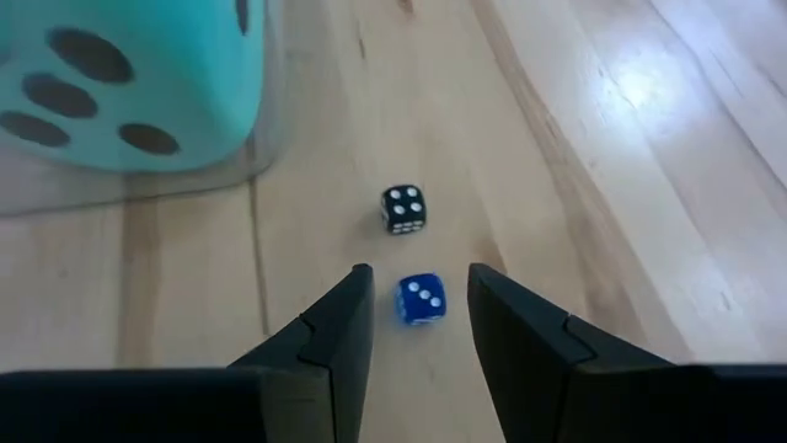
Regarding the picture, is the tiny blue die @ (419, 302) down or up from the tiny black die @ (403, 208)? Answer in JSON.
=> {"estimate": "down"}
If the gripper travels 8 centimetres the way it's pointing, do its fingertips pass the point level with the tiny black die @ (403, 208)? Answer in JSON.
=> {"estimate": true}
